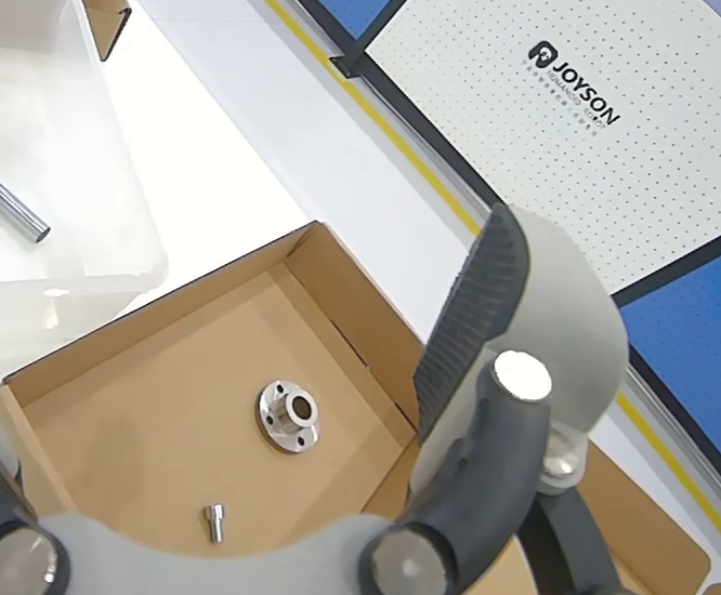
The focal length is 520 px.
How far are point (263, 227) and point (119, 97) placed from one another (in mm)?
200

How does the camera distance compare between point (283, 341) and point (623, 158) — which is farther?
point (623, 158)

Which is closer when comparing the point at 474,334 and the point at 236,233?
the point at 474,334

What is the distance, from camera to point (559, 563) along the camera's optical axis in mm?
89

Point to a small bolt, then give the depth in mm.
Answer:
[215,519], 340 mm

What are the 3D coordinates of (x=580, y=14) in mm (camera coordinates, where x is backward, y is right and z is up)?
(-1129, 485, 602)

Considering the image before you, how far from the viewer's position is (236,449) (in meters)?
0.377

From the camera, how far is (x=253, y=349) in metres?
0.422

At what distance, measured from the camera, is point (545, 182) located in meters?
1.388

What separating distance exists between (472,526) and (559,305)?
3.6cm

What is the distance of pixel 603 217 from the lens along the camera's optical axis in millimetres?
1389

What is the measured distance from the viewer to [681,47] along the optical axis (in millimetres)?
1090

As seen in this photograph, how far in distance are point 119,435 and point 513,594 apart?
25.6 centimetres

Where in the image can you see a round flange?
[290, 414]

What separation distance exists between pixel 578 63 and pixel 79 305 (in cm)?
123.0

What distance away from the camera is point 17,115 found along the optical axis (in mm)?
364

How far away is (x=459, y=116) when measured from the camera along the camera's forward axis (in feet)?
4.505

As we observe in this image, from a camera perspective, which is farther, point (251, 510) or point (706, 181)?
point (706, 181)

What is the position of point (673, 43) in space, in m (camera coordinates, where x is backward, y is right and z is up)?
(-1.093, 0.640, 0.507)
